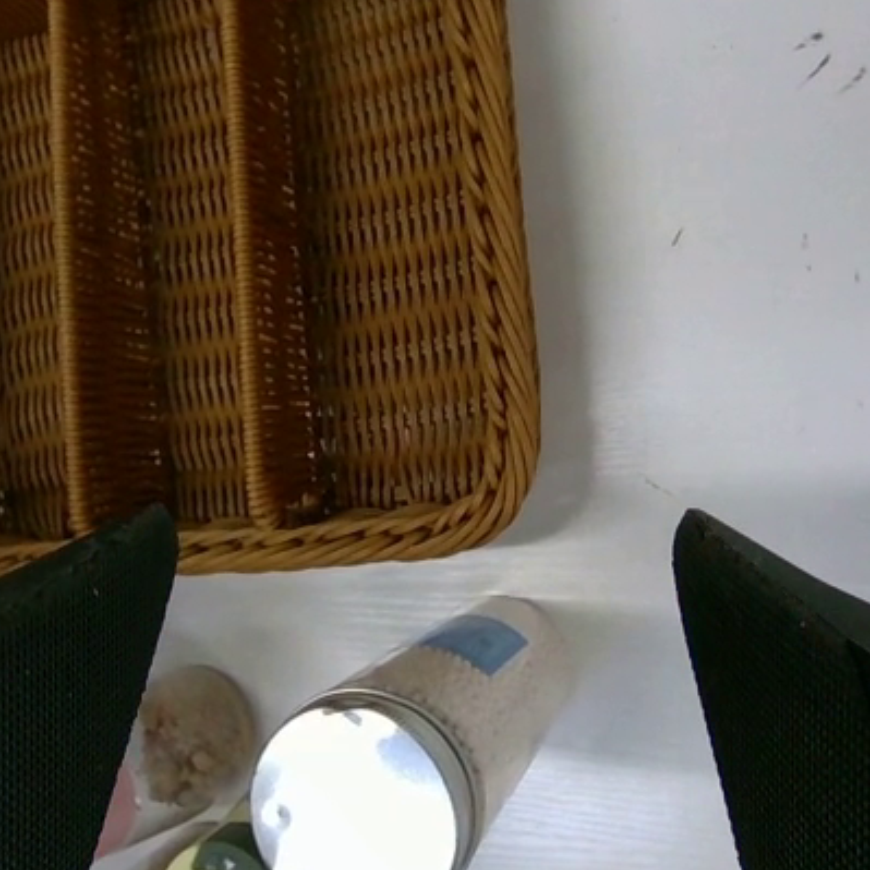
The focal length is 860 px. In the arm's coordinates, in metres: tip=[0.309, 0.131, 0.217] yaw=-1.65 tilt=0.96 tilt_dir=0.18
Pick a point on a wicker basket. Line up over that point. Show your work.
Wicker basket: pixel (201, 219)
Where the gripper would land: (617, 487)
Gap right in the image ≈ -0.187 m
Gap up in the image ≈ 0.121 m
Image right, in the arm's axes = (cos(yaw), sin(yaw)) = (cos(-1.65), sin(-1.65)) = (-0.079, -0.997)
Image up, in the arm's axes = (-sin(yaw), cos(yaw)) = (0.997, -0.079)
Move = gap right × image right + gap up × image up = -0.187 × (-0.079, -0.997) + 0.121 × (0.997, -0.079) = (0.135, 0.177) m
Target = tip + move = (0.309, 0.131) + (0.135, 0.177) = (0.444, 0.308) m
Length of the move = √(0.135² + 0.177²) = 0.223 m
Lined up already (within 0.02 m)? 0.223 ≥ 0.02, so no
